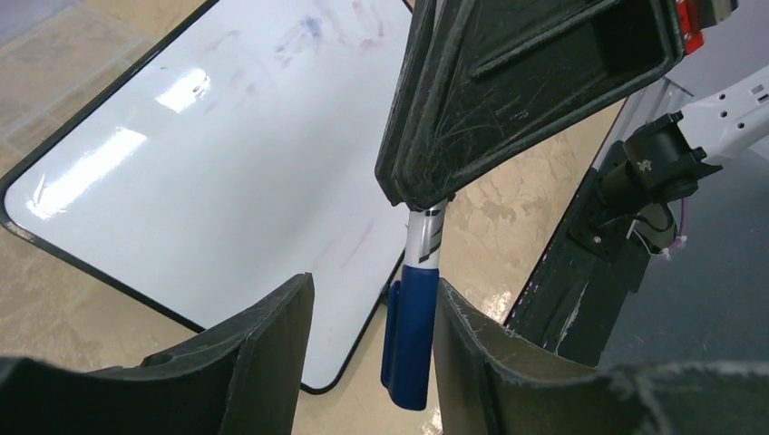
Q: Identify whether the whiteboard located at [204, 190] is left or right of the gripper in the image. Tell me briefly.
A: Left, as far as I can tell.
Q: How far must I push the gripper forward so the fingertips line up with the whiteboard? Tell me briefly.
A: About 144 millimeters, forward only.
